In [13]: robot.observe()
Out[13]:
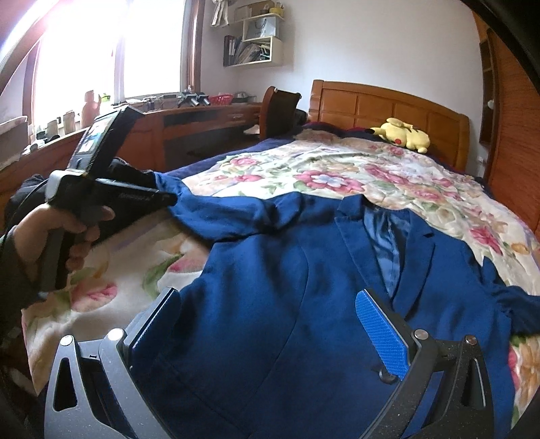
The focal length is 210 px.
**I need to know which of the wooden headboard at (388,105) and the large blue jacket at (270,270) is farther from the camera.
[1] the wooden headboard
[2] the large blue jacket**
1

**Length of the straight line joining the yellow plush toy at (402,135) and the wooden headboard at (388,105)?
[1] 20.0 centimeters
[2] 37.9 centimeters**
2

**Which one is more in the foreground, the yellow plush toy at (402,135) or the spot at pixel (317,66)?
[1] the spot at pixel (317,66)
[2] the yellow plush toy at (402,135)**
2

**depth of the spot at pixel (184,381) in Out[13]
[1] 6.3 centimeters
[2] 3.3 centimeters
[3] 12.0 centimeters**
3

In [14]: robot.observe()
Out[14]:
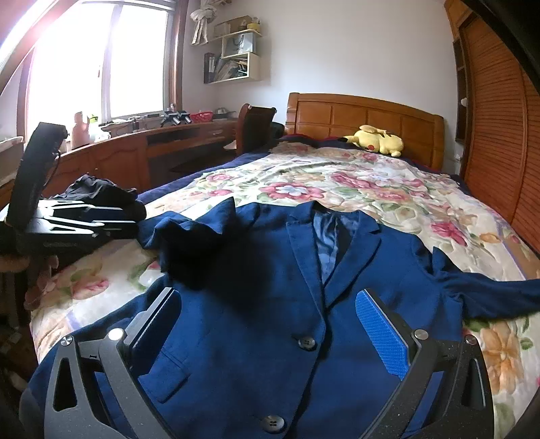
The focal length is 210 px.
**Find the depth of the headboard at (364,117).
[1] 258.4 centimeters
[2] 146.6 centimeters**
2

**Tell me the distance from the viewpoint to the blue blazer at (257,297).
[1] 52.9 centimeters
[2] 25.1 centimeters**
2

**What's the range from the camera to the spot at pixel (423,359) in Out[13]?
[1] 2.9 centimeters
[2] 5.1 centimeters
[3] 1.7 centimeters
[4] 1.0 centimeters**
2

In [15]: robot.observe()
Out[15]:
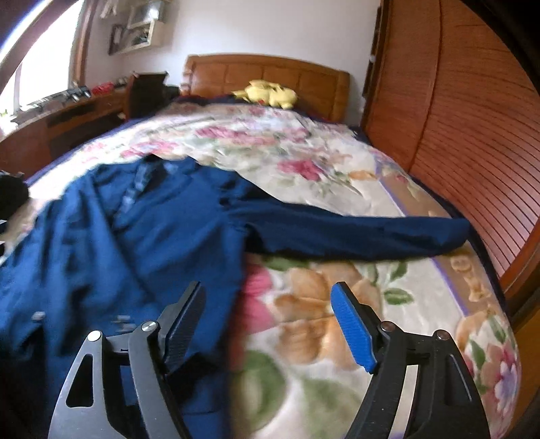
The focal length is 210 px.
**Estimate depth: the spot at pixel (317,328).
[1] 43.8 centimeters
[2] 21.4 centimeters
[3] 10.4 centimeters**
2

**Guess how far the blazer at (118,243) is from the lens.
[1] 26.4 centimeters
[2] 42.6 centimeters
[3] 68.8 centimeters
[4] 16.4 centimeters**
1

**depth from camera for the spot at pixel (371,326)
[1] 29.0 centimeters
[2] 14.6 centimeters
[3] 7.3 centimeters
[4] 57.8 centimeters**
3

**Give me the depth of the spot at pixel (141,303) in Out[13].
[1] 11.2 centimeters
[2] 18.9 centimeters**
2

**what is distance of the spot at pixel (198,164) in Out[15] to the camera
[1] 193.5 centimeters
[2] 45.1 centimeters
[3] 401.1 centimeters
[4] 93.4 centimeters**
2

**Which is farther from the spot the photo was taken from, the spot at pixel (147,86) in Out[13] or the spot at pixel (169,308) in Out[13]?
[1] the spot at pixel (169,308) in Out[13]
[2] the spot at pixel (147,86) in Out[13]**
2

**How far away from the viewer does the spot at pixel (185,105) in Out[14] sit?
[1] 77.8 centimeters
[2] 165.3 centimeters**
2

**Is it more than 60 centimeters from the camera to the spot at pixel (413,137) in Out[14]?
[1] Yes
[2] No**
1

